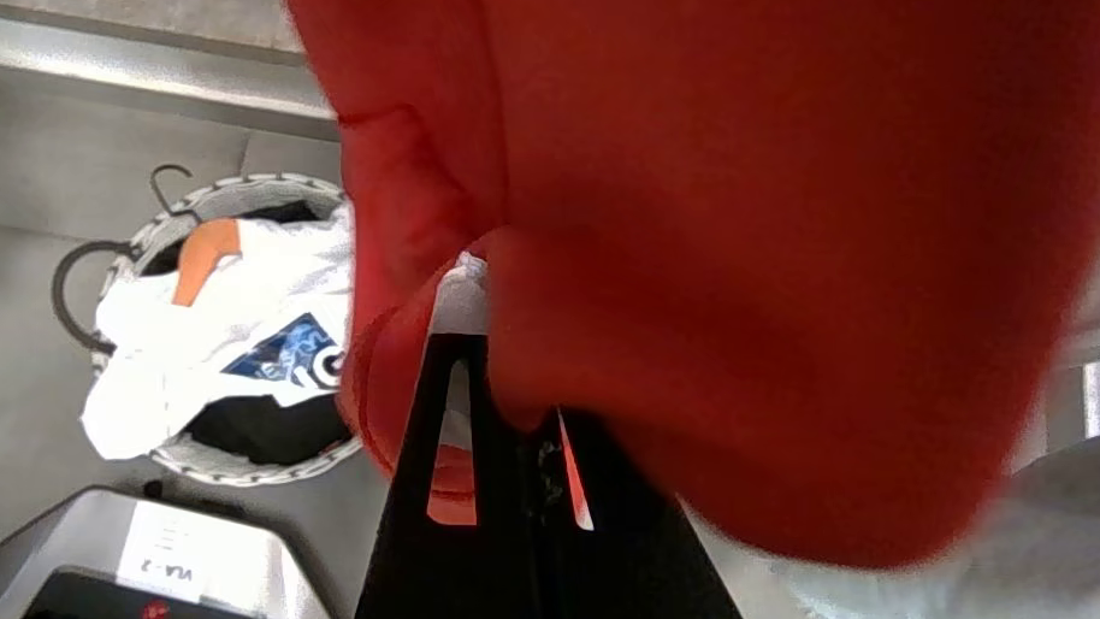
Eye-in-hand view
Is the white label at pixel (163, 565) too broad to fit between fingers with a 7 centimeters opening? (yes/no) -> Yes.
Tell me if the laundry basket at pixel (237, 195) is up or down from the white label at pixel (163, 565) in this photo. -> Up.
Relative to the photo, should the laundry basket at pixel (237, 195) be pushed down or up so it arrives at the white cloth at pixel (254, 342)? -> Down.
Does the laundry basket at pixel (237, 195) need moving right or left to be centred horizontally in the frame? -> Right.
